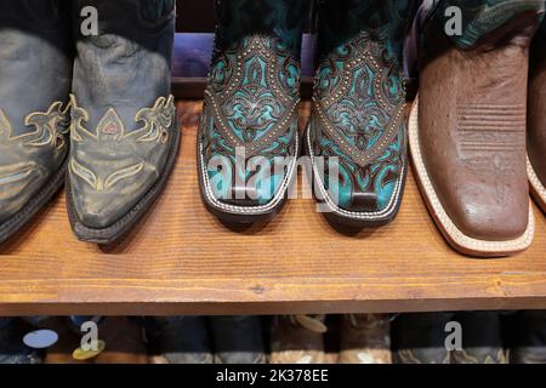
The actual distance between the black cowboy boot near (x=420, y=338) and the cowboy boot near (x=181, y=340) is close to 0.42 m.
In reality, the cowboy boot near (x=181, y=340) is 0.12 m wide.
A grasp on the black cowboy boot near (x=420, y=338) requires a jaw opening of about 0.10 m.
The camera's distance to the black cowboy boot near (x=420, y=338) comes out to 1.36 m.
